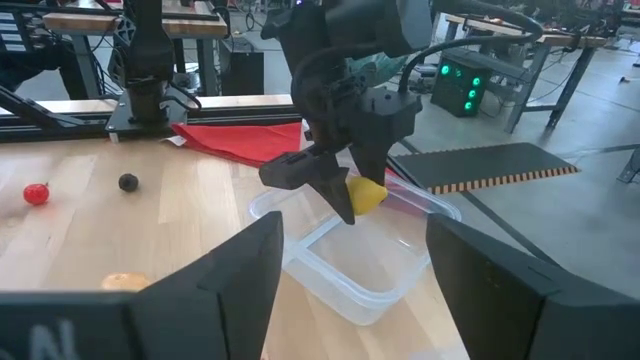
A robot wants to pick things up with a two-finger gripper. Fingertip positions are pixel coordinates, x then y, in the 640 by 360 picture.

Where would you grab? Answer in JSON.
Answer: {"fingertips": [[100, 190], [157, 182]]}

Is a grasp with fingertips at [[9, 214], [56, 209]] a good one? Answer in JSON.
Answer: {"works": false, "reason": "misses"}

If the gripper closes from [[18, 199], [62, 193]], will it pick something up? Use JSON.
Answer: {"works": true}

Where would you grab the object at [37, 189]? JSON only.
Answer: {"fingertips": [[7, 200], [67, 200]]}

